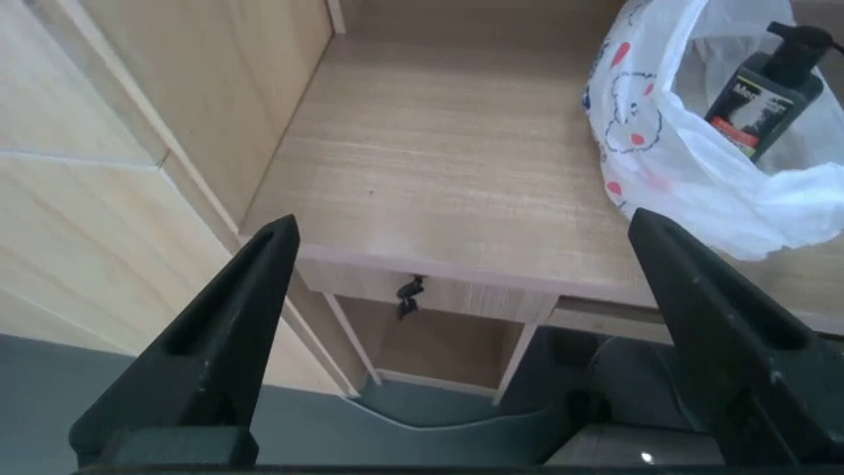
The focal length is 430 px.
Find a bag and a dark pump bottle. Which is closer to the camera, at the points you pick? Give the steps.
Bag: pixel (754, 210), depth ≈ 25.3 cm
Dark pump bottle: pixel (772, 90), depth ≈ 31.8 cm
Depths: 25.3 < 31.8
Answer: bag
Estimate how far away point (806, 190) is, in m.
0.238
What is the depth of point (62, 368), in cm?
100.1
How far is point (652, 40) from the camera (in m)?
0.316
